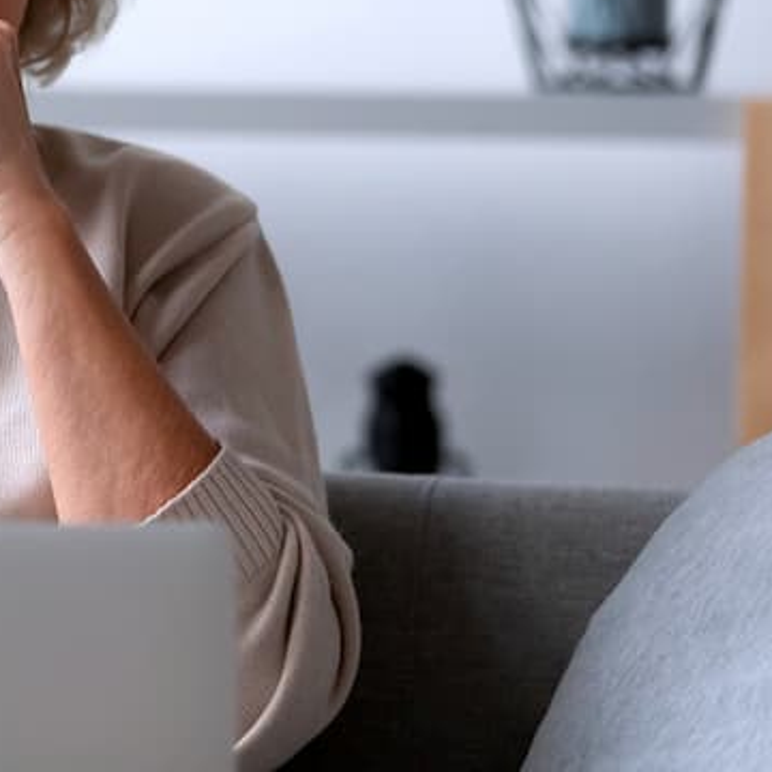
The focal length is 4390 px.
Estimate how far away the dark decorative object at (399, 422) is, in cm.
353.1
